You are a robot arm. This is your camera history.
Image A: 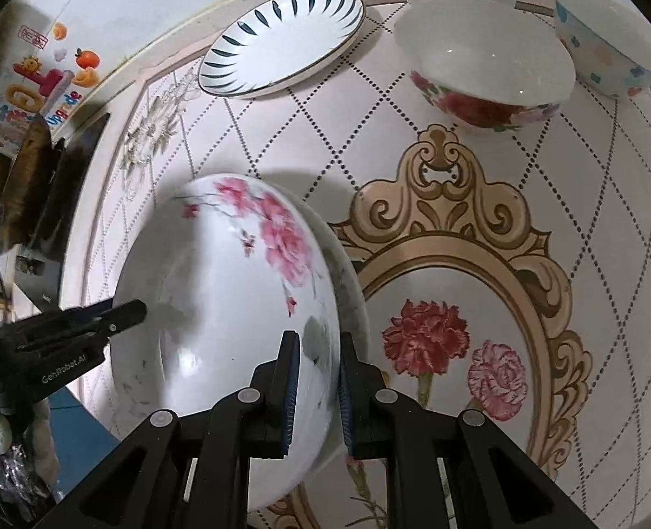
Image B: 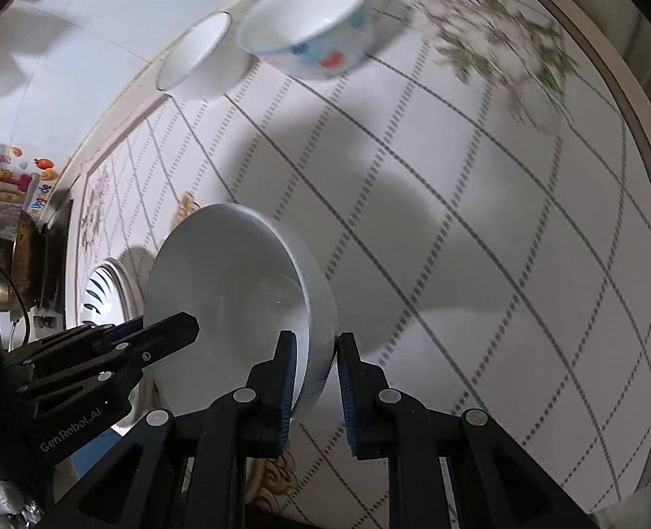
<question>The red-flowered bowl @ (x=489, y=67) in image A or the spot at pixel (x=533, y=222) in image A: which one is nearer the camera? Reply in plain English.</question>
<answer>Looks like the spot at pixel (x=533, y=222) in image A.</answer>
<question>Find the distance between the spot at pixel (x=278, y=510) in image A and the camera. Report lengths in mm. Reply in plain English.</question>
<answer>Close to 154 mm.</answer>
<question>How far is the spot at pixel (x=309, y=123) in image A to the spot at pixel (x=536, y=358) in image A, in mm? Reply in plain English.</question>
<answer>Around 221 mm, point to point.</answer>
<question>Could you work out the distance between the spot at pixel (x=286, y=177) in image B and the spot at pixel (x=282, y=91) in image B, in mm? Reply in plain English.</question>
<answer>~91 mm</answer>
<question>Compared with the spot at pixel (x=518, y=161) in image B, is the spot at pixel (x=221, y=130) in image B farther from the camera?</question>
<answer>Yes.</answer>
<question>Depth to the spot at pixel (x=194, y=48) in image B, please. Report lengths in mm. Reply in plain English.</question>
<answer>243 mm.</answer>
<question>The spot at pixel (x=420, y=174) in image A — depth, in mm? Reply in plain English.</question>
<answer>That's 167 mm.</answer>
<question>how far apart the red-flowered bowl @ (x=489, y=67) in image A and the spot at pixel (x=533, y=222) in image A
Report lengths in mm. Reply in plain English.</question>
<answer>It's about 132 mm.</answer>
